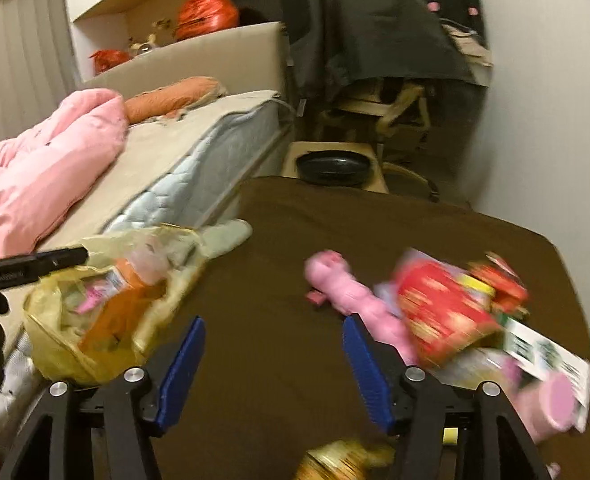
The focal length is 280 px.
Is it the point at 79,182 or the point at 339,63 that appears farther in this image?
the point at 339,63

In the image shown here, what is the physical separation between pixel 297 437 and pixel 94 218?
46.4cm

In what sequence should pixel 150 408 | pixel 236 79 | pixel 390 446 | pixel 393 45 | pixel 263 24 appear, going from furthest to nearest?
pixel 236 79 > pixel 263 24 > pixel 393 45 > pixel 390 446 > pixel 150 408

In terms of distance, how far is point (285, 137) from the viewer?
1212 millimetres

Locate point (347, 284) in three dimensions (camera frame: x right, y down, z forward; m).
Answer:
(0.046, 0.038, 0.238)

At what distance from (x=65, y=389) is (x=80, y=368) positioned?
0.26m

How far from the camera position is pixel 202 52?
105.5 cm

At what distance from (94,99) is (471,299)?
1.25 m

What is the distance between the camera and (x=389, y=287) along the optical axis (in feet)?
0.85

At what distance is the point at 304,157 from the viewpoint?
910 millimetres

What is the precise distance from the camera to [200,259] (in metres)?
0.29

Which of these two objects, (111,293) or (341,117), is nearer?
(111,293)

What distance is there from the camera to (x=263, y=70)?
106.5 cm

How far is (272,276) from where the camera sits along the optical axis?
278 mm

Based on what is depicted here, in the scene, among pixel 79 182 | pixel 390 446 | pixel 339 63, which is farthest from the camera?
pixel 339 63

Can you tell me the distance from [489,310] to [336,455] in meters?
0.20

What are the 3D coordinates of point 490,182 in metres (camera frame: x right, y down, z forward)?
(0.864, -0.261, 0.980)

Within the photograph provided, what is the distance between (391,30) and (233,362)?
0.93 m

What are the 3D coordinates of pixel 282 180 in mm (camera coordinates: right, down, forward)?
(-19, -92, 420)

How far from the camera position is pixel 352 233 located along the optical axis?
12.91 inches

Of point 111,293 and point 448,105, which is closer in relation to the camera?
point 111,293

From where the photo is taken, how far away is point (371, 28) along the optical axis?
64.6cm

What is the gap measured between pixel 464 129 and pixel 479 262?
1369 millimetres
